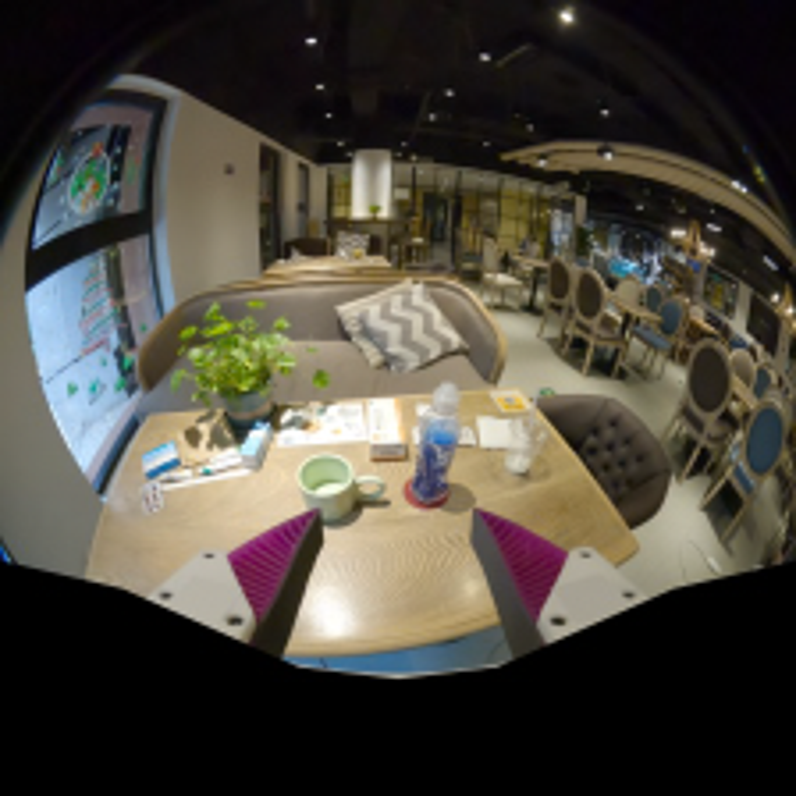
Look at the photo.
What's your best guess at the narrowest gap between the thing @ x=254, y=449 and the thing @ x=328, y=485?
Approximately 131 mm.

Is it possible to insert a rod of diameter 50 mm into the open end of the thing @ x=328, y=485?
Yes.

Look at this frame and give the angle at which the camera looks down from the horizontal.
Approximately 34 deg.

